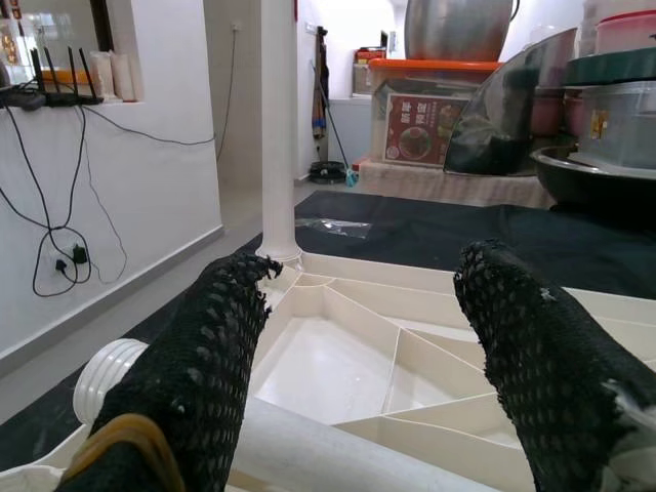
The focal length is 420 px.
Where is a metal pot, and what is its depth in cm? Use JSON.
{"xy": [445, 30], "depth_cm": 103.4}
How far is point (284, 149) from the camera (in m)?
0.395
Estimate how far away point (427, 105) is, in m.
1.053
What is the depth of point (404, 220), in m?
0.677
